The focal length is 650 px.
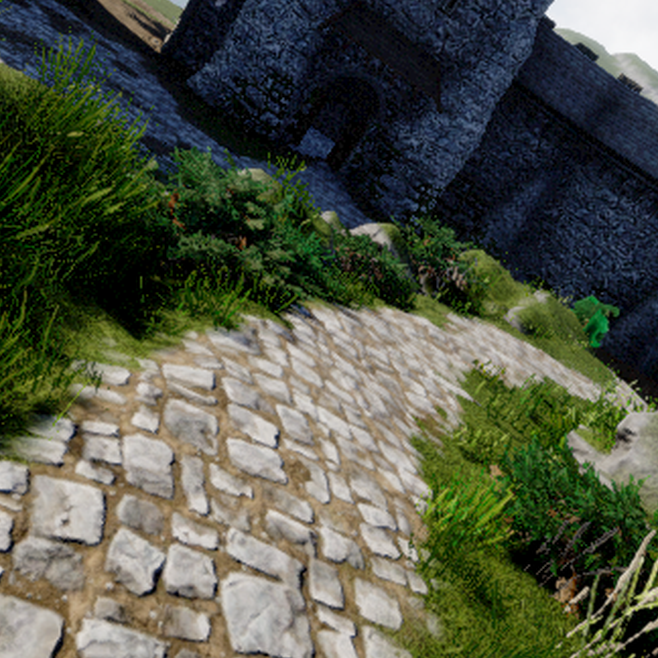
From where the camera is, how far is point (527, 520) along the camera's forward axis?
200 inches

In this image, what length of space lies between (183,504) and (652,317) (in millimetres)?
28535

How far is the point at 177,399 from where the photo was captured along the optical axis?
4.13 meters

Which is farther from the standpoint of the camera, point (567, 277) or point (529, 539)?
point (567, 277)

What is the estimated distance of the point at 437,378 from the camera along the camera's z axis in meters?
8.91

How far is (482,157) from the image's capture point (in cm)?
3221

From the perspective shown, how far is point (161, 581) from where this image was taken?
3.02 m

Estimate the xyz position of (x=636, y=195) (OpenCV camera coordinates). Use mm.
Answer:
(13933, -6113, 29691)

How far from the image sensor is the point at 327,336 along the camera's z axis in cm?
747

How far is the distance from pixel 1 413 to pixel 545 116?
32.2 meters

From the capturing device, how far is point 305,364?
6.04m

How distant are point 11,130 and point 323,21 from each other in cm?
2319

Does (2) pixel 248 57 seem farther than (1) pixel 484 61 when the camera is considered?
No

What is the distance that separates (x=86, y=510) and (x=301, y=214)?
26.8 ft

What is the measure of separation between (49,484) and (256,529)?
1157 millimetres

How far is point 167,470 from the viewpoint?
358 cm

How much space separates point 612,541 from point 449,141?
2542 centimetres

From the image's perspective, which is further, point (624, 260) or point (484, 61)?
point (624, 260)

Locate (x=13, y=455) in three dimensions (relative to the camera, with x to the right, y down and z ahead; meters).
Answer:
(-1.51, 0.60, 3.08)

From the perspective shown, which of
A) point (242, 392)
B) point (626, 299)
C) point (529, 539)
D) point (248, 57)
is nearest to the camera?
point (242, 392)

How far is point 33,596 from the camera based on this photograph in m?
2.62

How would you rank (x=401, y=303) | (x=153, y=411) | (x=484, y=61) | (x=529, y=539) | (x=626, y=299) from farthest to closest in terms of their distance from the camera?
(x=626, y=299) > (x=484, y=61) > (x=401, y=303) > (x=529, y=539) > (x=153, y=411)

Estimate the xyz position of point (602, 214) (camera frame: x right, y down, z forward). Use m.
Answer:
(12.79, -5.46, 30.71)
